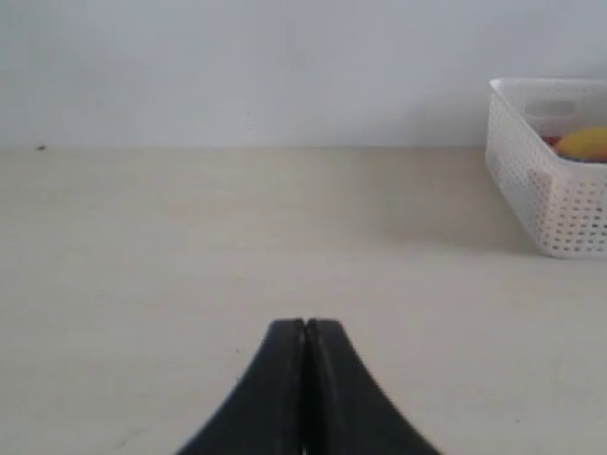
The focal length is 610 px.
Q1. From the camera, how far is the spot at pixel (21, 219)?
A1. Roughly 53.5 cm.

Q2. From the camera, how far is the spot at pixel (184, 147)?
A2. Roughly 67.3 cm.

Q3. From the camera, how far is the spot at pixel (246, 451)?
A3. Roughly 7.4 cm.

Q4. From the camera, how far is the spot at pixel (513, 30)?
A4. Roughly 61.6 cm.

